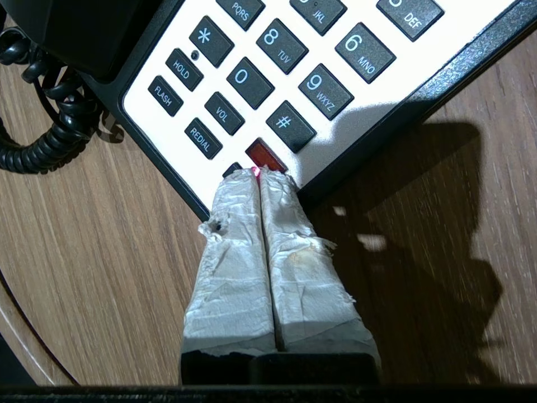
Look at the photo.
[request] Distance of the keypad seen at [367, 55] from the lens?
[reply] roughly 10.8 centimetres
